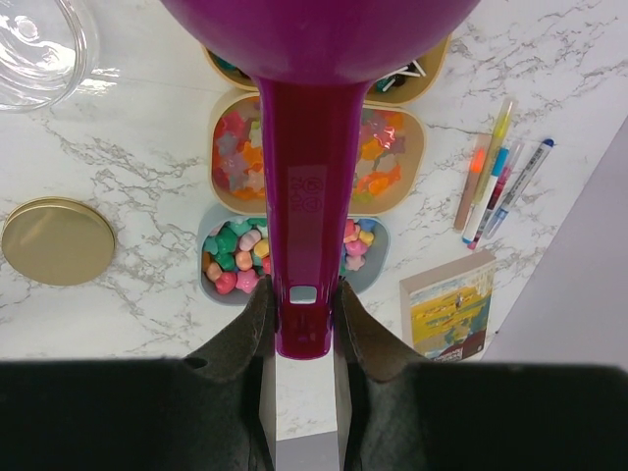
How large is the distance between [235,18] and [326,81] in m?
0.019

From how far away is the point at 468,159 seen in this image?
0.423m

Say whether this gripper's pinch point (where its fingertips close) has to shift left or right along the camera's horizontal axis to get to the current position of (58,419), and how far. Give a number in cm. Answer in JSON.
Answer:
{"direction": "left", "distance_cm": 1.9}

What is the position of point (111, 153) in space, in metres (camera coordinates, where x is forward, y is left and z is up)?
(0.310, 0.164, 0.067)

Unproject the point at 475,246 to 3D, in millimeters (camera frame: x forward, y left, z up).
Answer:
(490, -209, -13)

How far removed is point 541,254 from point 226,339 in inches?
23.03

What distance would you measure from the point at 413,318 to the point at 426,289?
0.046 meters

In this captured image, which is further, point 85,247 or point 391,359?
point 85,247

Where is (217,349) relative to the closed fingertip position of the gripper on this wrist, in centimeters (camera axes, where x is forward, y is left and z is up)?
(-6.6, 1.9, -0.4)

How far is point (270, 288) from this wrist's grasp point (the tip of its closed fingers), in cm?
2.2

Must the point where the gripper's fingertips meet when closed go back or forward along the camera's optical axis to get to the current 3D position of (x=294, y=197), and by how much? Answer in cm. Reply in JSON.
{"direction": "back", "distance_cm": 5.6}

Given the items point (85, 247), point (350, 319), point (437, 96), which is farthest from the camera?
point (437, 96)

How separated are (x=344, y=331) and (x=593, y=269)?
1.735 feet

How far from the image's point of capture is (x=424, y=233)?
1.516ft

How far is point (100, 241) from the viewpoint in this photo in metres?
0.338

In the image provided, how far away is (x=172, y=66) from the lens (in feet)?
0.953

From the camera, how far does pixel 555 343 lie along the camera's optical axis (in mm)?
536

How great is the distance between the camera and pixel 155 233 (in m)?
0.359

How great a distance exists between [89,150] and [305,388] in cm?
41.8

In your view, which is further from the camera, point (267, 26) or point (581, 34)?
point (581, 34)

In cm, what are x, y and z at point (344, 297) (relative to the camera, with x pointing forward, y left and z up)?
(12.2, -1.0, -1.9)

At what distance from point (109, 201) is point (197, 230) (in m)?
0.080

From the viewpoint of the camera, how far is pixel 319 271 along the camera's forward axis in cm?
11.3

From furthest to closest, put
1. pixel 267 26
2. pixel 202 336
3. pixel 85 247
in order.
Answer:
pixel 202 336 > pixel 85 247 > pixel 267 26

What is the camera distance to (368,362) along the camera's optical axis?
0.244ft

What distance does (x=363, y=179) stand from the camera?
372 millimetres

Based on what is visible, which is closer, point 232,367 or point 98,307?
point 232,367
